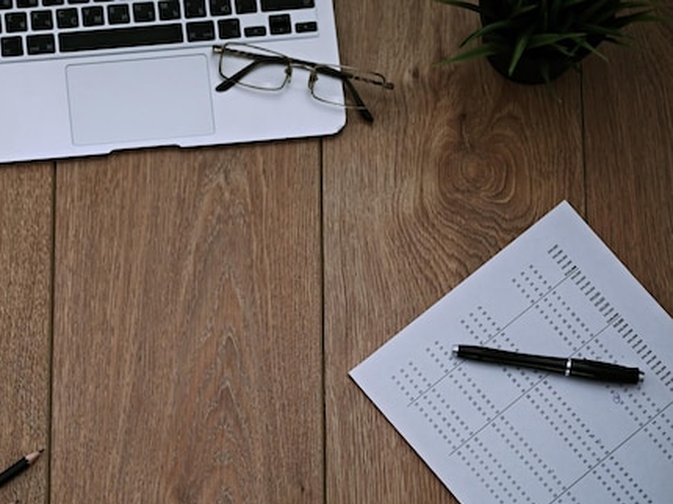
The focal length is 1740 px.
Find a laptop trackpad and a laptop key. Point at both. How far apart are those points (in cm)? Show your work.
Laptop trackpad: pixel (140, 100), depth ≈ 130.4 cm
Laptop key: pixel (121, 38), depth ≈ 130.5 cm
Offset in the image plane ≈ 4.9 cm
Depth offset = 130.5 - 130.4 = 0.1 cm
Straight-line distance = √(offset in the image plane² + depth offset²) = √(4.9² + 0.1²) = 4.9 cm
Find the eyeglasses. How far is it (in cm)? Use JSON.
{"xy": [282, 72], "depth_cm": 130.1}
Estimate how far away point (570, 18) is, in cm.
123.8
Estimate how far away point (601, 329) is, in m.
1.277
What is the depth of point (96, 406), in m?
1.275
